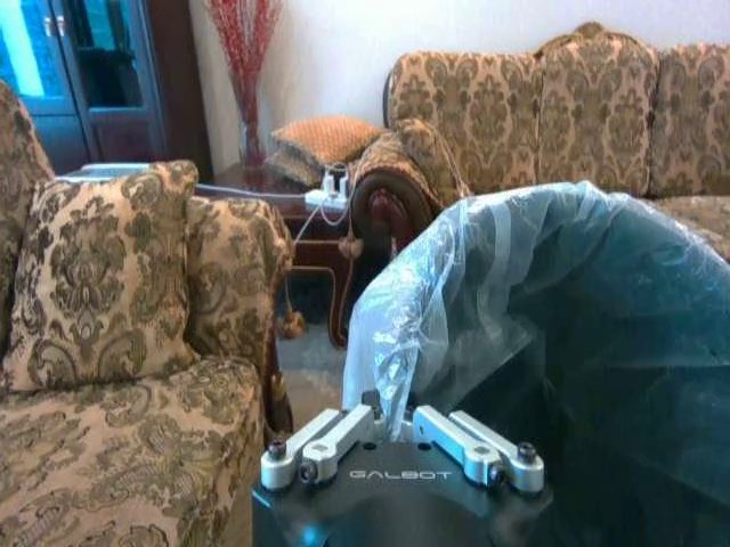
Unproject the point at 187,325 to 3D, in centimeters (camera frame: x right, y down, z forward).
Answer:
(-45.2, 9.1, 90.5)

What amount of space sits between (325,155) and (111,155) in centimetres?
121.9

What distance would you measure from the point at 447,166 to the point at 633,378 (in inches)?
52.15

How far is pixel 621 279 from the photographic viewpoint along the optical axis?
0.22m

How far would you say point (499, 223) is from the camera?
0.678ft

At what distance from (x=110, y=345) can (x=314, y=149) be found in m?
1.06

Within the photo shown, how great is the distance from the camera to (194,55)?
2.10 metres

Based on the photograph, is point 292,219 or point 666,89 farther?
point 666,89

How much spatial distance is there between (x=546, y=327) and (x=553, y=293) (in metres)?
0.03

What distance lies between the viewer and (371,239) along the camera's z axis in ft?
4.71

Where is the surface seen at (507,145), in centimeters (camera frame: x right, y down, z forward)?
(65.9, -47.7, 179.6)

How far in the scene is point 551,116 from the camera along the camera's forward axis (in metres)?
1.78

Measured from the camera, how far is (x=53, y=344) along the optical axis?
80.7cm

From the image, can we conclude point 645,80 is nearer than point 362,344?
No

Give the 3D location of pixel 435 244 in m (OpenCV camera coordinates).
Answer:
(0.034, -0.013, 0.197)

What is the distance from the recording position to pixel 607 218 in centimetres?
20.8

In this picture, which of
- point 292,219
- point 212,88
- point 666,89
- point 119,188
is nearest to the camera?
point 119,188

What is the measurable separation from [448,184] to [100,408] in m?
1.24

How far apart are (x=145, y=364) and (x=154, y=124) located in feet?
4.64

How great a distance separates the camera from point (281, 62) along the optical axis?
2110mm

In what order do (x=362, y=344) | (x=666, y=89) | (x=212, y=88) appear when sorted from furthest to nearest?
1. (x=212, y=88)
2. (x=666, y=89)
3. (x=362, y=344)

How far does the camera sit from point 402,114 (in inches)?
71.21

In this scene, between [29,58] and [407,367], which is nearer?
[407,367]
